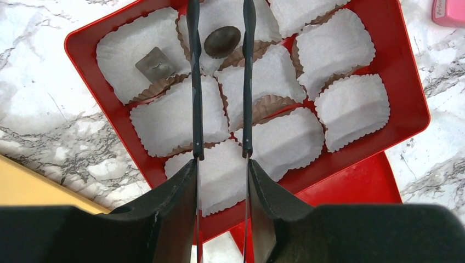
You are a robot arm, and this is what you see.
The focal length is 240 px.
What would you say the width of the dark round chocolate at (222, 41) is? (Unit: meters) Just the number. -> 0.025
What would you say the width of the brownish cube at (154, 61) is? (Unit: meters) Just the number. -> 0.026
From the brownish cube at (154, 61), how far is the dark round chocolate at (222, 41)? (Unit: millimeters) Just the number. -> 64
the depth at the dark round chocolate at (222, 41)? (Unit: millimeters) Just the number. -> 221
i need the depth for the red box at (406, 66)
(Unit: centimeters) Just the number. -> 20.6
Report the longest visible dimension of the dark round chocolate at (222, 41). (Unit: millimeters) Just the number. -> 37
